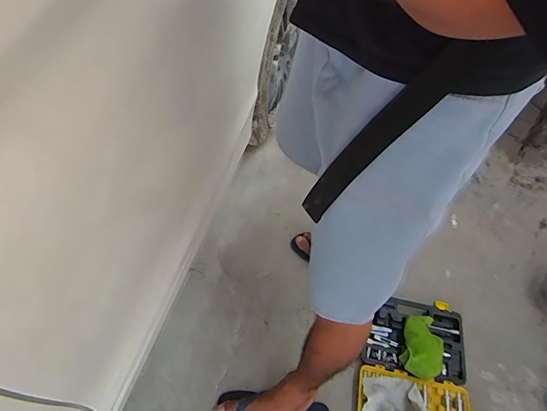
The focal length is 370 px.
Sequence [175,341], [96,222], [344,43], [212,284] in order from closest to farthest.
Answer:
1. [344,43]
2. [96,222]
3. [175,341]
4. [212,284]

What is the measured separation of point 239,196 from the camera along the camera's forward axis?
1.291 meters

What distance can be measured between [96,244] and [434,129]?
0.457 m

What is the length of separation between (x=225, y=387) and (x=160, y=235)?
0.506 metres

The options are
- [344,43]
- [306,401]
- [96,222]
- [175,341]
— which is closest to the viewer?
[344,43]

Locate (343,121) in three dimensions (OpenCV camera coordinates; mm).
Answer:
(79, -94, 415)

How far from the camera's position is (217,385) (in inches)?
36.69

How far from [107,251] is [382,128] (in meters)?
0.415

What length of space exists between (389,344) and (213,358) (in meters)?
0.473

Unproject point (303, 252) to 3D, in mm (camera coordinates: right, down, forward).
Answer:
(90, 143, 1118)

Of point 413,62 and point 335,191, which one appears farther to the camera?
point 335,191

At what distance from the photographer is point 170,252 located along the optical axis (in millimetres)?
641

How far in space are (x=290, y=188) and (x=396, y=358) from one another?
620 mm

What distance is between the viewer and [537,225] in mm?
1341

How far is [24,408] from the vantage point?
0.459 meters

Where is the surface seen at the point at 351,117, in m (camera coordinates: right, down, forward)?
(0.085, -0.096, 0.403)

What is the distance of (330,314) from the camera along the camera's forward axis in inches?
22.89

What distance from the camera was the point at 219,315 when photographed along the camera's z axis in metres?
1.035

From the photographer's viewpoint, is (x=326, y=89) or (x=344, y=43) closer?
(x=344, y=43)

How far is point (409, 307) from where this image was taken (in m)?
1.097

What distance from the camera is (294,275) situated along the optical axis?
43.93 inches

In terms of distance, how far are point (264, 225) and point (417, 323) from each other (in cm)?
53.7

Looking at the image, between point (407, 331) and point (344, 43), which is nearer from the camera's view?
point (344, 43)
